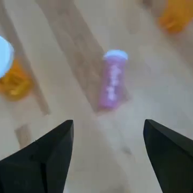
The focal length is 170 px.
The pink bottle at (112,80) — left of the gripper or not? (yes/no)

No

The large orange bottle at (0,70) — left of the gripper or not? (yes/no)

Yes

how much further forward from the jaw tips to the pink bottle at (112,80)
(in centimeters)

10.8

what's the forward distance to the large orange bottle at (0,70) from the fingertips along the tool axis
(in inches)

1.5

